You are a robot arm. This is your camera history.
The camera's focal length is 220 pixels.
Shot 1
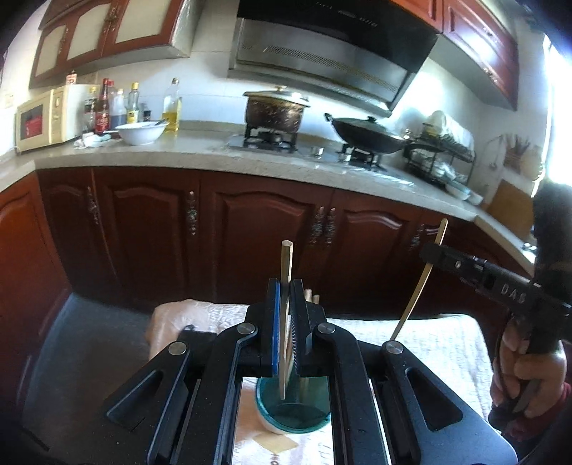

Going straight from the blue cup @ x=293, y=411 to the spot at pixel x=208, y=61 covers 130.2 cm.
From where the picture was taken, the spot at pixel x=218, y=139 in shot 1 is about 73.9 cm away.
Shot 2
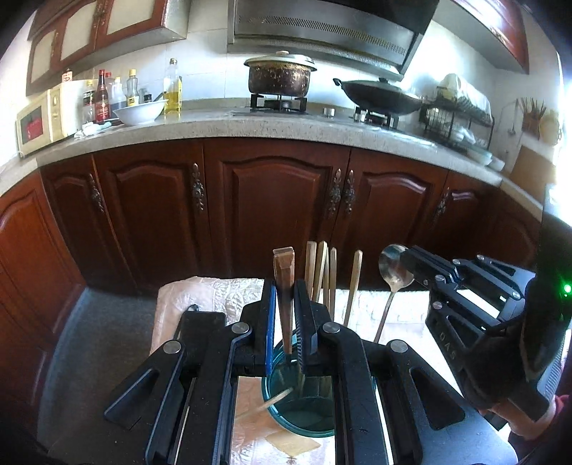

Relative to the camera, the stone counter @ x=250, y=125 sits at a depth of 48.7 cm.
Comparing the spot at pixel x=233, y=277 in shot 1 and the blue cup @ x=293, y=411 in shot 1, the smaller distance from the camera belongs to the blue cup @ x=293, y=411 in shot 1.
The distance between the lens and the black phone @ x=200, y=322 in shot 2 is 31.7 cm.
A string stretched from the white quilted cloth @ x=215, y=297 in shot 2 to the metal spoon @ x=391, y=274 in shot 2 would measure 28.0 cm.
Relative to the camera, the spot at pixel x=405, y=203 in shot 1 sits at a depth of 70.2 cm.
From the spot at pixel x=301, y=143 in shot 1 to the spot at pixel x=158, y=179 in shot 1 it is 64.9 cm.
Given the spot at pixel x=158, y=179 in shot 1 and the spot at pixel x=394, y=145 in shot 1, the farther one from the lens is the spot at pixel x=394, y=145 in shot 1.
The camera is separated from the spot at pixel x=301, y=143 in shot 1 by 95.0 cm.
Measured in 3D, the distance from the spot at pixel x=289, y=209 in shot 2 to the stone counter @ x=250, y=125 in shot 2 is 27.6 cm.
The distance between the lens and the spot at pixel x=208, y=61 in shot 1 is 80.2 cm.
